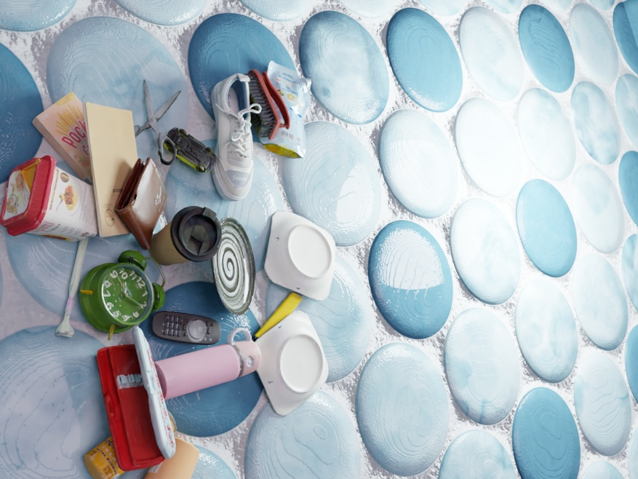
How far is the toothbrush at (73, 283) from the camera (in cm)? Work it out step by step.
Edge pixels: (79, 241), (64, 337)
Physical size across the line of sight ≈ 15.7 cm
Size in the image = √((79 - 64)² + (337 - 241)²) = 97 px
Focal length ≈ 670 px
Depth = focal length × physical size / size in the image = 670 × 15.7 / 97 = 108.4 cm
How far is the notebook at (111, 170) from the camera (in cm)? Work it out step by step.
Edge pixels: (107, 106), (122, 234)
Physical size across the line of sight ≈ 21.1 cm
Size in the image = √((122 - 107)² + (234 - 106)²) = 129 px
Depth = focal length × physical size / size in the image = 670 × 21.1 / 129 = 109.6 cm
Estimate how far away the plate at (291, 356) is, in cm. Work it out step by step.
Edge pixels: (273, 327), (308, 398)
Physical size across the line of sight ≈ 14.9 cm
Size in the image = √((308 - 273)² + (398 - 327)²) = 79 px
Depth = focal length × physical size / size in the image = 670 × 14.9 / 79 = 126.4 cm
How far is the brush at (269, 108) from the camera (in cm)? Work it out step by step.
Edge pixels: (265, 72), (271, 139)
Physical size across the line of sight ≈ 13.3 cm
Size in the image = √((271 - 265)² + (139 - 72)²) = 67 px
Depth = focal length × physical size / size in the image = 670 × 13.3 / 67 = 133.0 cm
